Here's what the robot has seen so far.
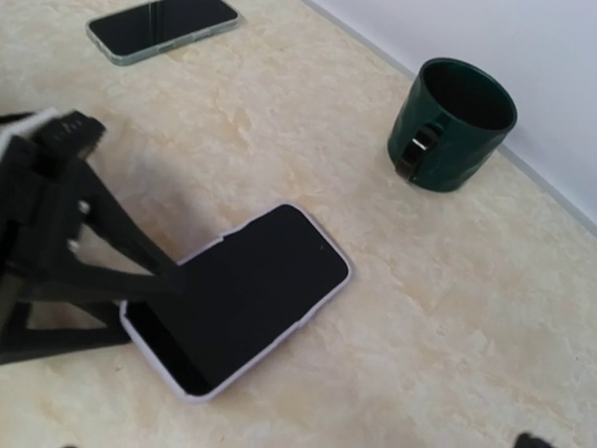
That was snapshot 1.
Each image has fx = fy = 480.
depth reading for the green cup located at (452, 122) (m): 0.339
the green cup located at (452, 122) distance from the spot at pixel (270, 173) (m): 0.146
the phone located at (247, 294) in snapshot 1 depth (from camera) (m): 0.302
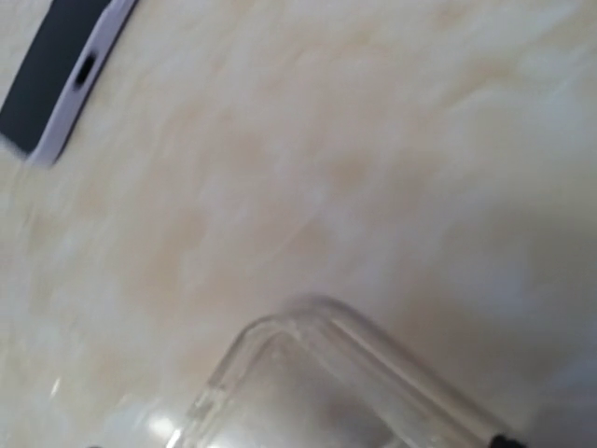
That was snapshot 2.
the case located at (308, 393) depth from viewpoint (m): 0.124
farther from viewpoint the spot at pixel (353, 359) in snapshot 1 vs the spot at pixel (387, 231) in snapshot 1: spot at pixel (387, 231) in snapshot 1
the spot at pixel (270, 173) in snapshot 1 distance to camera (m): 0.378
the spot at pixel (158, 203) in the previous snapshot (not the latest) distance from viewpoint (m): 0.339
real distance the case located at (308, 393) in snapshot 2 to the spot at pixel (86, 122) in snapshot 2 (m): 0.164
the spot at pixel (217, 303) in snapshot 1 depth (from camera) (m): 0.294
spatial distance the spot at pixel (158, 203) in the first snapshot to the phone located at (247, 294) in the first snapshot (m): 0.099
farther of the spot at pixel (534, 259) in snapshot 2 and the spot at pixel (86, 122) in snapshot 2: spot at pixel (86, 122) in snapshot 2
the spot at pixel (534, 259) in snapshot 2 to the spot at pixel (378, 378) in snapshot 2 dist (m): 0.047
